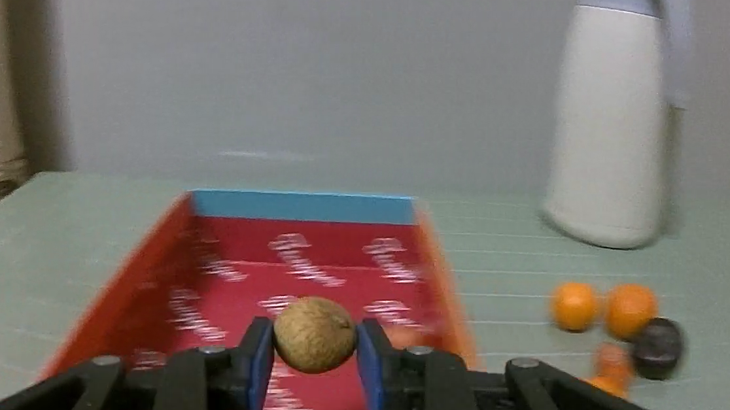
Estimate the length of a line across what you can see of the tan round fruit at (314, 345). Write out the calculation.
True size ≈ 2.2 cm
Opposite edges: (314, 297), (314, 373)
Apparent size = 373 - 297 = 76 px
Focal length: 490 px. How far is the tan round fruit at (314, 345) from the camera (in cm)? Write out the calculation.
Depth = focal length · true size / apparent size = 490 · 2.2 / 76 = 14.2 cm
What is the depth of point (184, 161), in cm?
59.1
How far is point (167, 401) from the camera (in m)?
0.079
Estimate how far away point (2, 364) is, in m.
0.238
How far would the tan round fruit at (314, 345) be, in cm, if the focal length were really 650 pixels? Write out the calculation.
Depth = focal length · true size / apparent size = 650 · 2.2 / 76 = 18.8 cm
